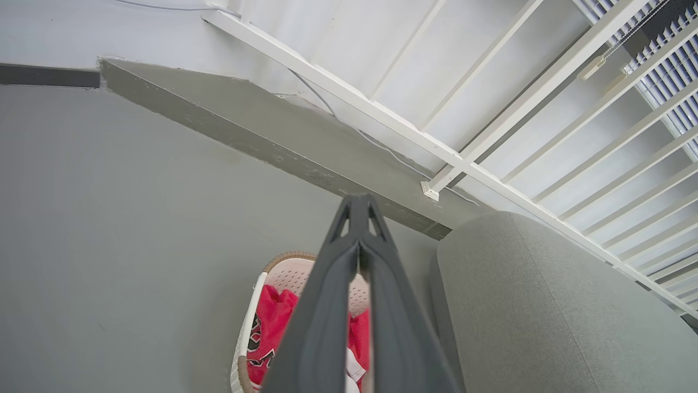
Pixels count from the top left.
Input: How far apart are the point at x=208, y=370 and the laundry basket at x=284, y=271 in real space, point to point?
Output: About 7.2 inches.
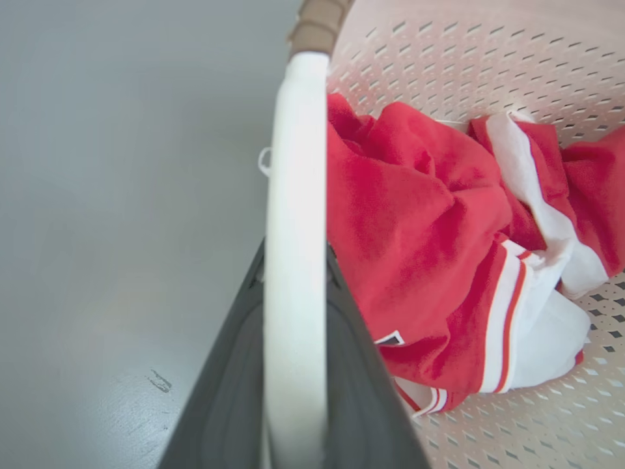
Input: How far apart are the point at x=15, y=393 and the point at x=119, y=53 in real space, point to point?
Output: About 8.4 inches.
